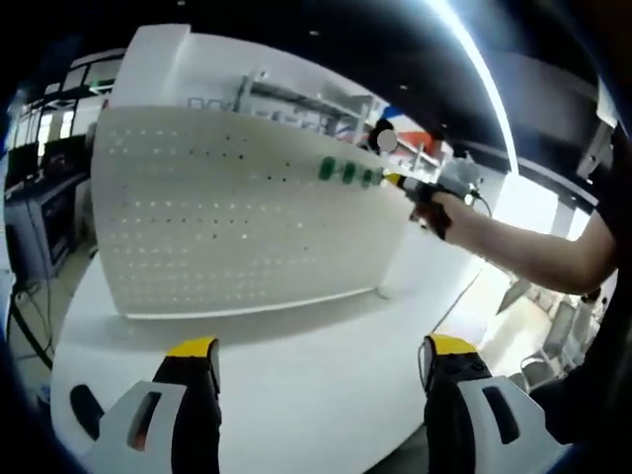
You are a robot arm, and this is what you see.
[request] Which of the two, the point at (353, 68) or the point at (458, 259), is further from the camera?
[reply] The point at (353, 68), it's more distant.
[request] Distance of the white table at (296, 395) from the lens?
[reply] About 0.269 m.
